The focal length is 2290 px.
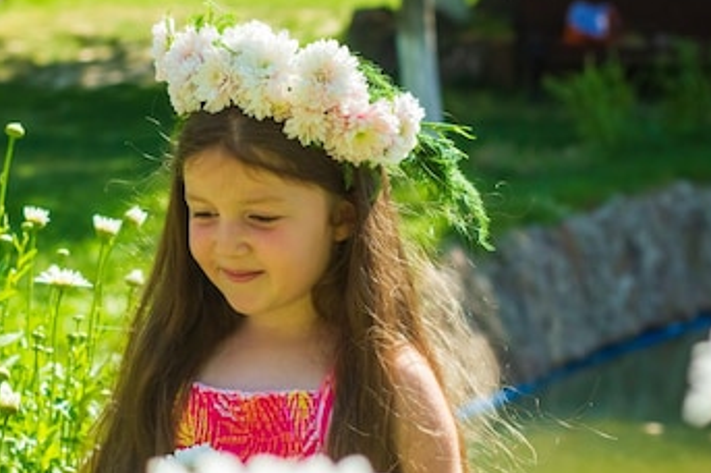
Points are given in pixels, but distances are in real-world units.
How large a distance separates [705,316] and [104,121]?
3.58 metres

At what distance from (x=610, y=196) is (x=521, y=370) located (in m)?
1.70

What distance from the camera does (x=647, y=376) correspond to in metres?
9.72

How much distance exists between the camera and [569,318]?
988 cm

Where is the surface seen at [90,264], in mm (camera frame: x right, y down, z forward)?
(-900, 95, 7733)

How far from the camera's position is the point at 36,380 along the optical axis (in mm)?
3717

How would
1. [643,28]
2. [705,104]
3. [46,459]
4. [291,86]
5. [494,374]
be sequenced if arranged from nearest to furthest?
[291,86], [46,459], [494,374], [705,104], [643,28]

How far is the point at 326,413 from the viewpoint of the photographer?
3.20m

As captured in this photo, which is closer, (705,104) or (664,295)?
(664,295)

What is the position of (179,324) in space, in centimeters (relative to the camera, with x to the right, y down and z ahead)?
(-26, 13, 340)

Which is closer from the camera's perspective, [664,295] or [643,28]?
[664,295]

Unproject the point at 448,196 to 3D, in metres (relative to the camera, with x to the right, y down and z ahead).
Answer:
(0.14, -0.06, 3.46)

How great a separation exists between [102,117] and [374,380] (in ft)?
32.1

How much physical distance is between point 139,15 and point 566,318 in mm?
8118

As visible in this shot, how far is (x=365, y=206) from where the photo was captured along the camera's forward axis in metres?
3.30

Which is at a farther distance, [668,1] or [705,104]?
[668,1]

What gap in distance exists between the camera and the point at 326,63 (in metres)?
3.15

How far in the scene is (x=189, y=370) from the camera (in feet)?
11.0

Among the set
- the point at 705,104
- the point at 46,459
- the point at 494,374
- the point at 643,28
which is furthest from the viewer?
the point at 643,28

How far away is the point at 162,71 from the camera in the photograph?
10.7ft

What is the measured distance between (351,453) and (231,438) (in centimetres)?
22

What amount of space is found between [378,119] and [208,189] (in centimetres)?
26

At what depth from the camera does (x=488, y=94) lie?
570 inches
